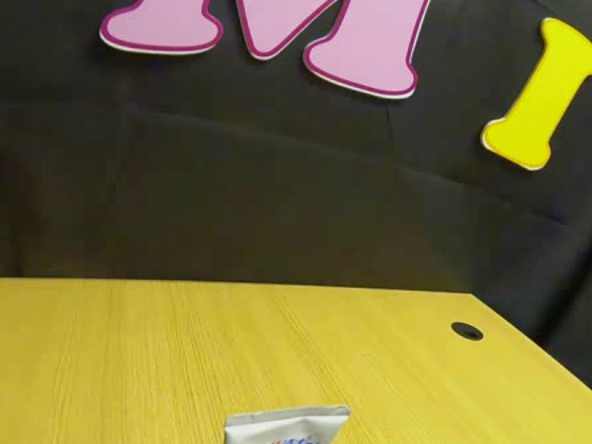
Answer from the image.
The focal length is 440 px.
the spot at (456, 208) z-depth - 24.1 in.
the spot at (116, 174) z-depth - 17.1 in.
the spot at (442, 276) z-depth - 26.7 in.
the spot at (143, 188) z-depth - 17.9 in.
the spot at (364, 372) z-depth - 17.0 in.
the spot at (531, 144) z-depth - 23.2 in.
